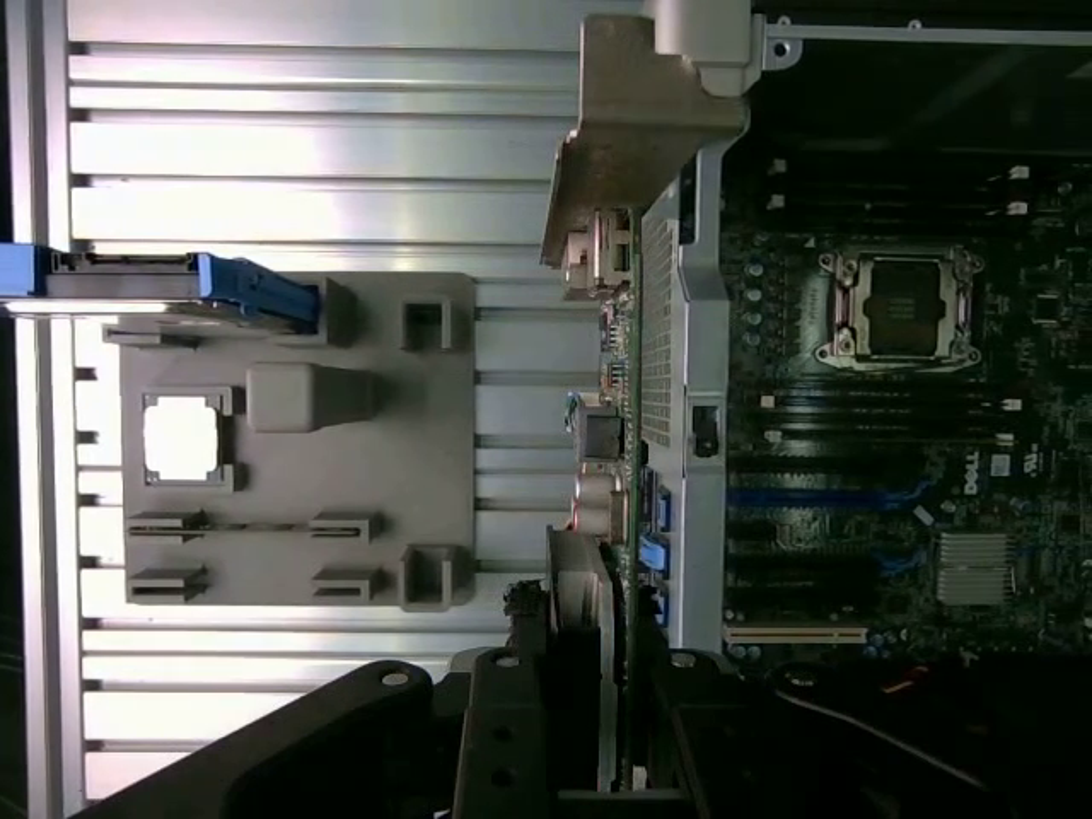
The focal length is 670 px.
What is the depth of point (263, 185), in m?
0.42
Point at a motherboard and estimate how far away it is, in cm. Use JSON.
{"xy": [908, 504], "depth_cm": 41.0}
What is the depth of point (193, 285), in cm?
26.5
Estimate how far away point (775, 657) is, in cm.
41.1
